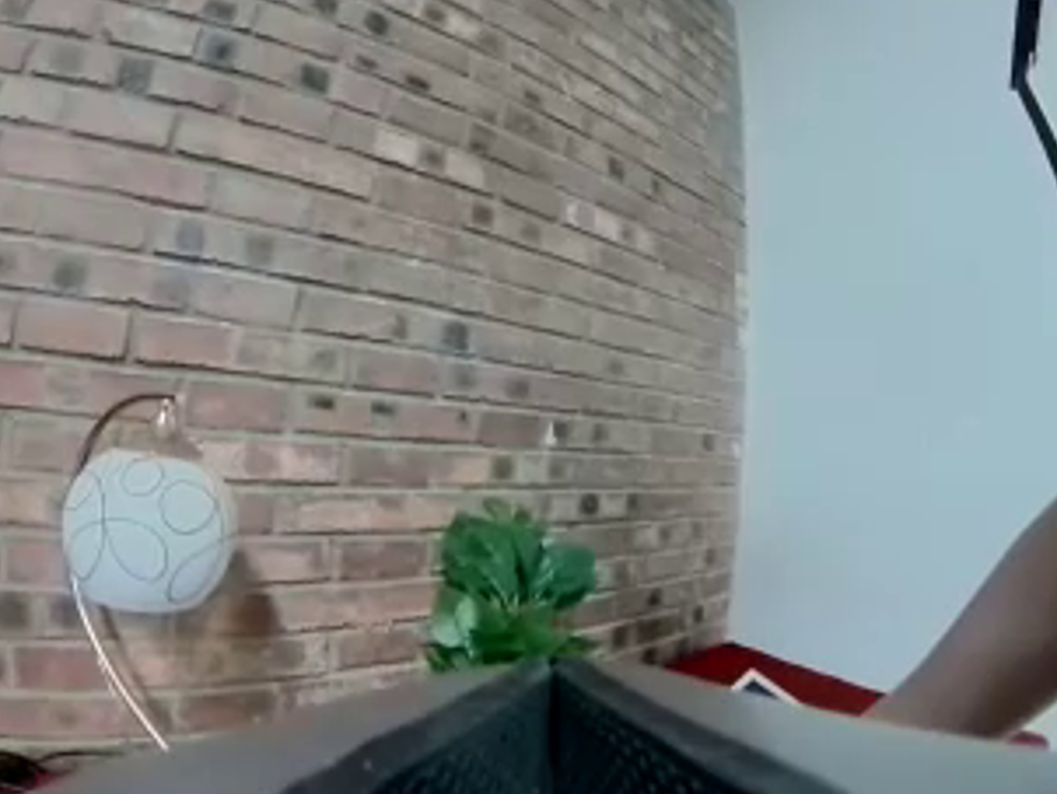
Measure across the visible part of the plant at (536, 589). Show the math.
True span ≈ 17.7 cm
Edges: (442, 584), (589, 592)
Span in the image = √((589 − 442)² + (592 − 584)²) = 147 px
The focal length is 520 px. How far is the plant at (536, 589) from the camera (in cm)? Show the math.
Depth = focal length × true span / span in the image = 520 × 17.7 / 147 = 62.6 cm
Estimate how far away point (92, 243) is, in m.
0.445
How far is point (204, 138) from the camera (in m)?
0.511
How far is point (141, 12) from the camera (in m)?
0.451
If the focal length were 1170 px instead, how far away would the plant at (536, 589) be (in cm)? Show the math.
Depth = focal length × true span / span in the image = 1170 × 17.7 / 147 = 140.9 cm
